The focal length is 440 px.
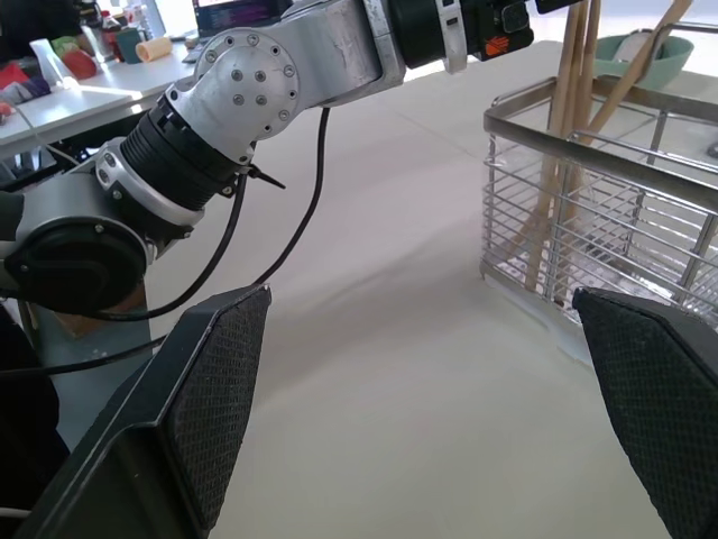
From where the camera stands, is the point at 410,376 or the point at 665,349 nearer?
the point at 665,349

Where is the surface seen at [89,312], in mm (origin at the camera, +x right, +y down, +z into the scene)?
(-152, 25, 252)

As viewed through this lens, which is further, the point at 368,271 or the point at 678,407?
the point at 368,271

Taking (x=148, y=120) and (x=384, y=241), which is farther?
(x=384, y=241)

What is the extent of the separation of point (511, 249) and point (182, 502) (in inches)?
12.96

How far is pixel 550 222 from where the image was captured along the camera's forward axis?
0.283 metres

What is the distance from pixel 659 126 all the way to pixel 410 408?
22.4 centimetres

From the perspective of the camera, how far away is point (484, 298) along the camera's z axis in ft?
1.121

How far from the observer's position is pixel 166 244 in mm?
268

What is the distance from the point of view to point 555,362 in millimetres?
287

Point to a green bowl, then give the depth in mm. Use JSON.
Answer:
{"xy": [670, 66], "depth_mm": 551}

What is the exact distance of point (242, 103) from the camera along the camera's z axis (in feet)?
0.734

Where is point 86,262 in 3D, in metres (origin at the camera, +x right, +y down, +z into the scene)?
(-0.138, -0.004, 0.228)

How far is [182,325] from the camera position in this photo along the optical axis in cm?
7.6

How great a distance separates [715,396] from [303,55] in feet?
0.722

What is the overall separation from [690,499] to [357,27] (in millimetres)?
229

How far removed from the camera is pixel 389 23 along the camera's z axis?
0.223 metres

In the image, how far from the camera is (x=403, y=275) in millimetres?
376
